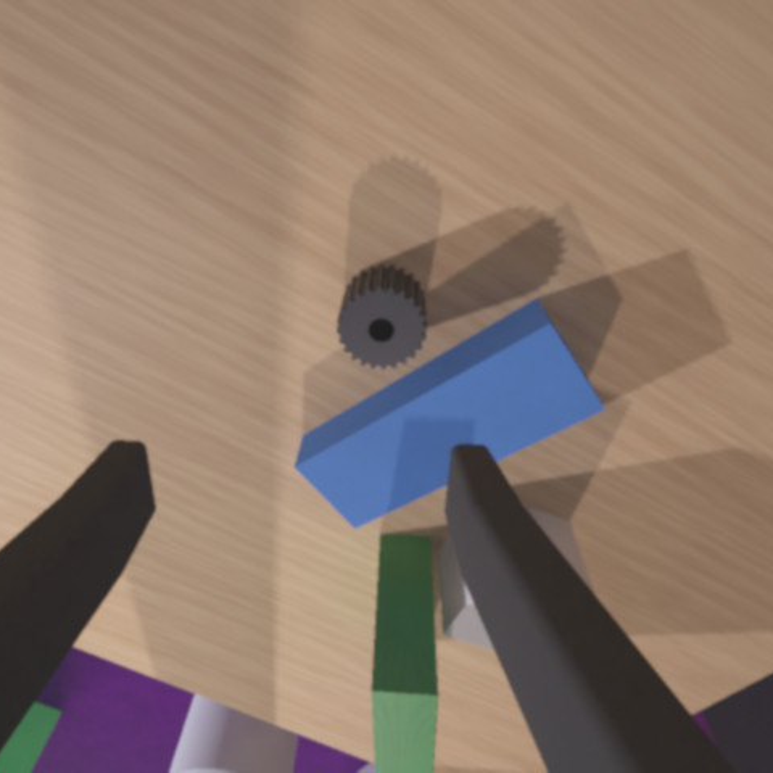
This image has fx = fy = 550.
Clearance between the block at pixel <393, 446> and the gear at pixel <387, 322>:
15 mm
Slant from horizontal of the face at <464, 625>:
1°
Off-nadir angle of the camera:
32°
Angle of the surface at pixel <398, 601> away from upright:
0°
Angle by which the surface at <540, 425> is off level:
0°
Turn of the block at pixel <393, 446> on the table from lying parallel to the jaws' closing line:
38°
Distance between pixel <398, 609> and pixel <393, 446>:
73 mm
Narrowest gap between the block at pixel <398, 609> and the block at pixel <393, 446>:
27 mm
